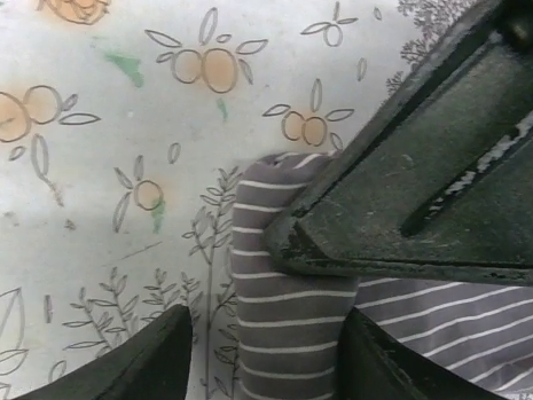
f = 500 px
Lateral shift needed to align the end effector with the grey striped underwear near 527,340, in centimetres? right: 10
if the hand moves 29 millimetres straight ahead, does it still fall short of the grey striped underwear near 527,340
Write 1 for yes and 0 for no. 0
